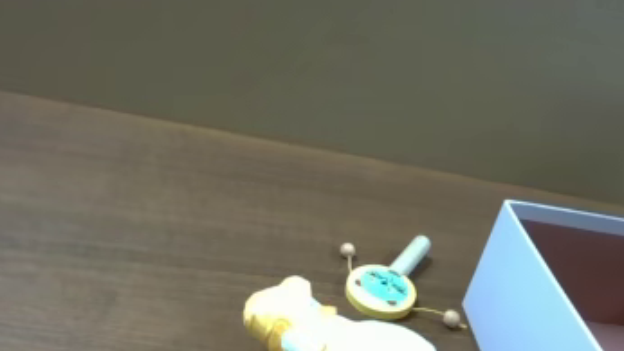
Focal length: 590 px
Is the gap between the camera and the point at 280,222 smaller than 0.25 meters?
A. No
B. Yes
A
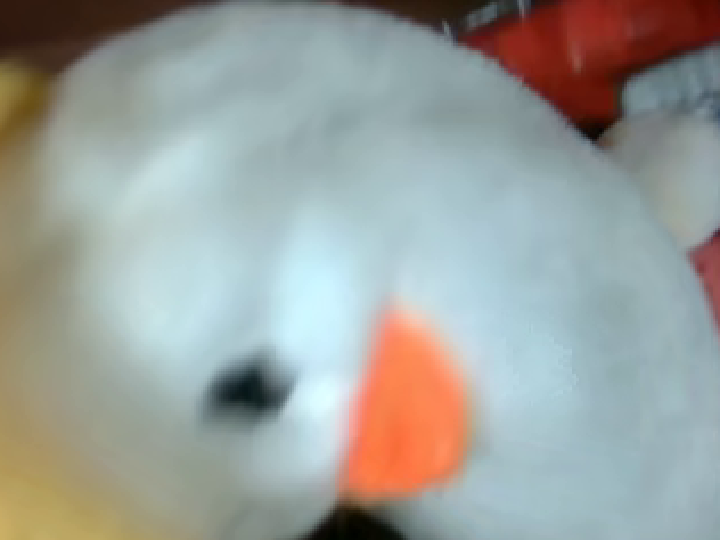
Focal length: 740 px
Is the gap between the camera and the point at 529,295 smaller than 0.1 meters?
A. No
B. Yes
B
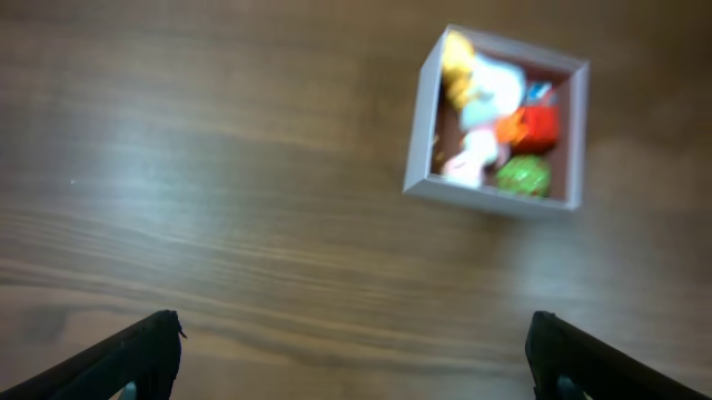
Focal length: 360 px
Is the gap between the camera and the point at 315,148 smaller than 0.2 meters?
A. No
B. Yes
A
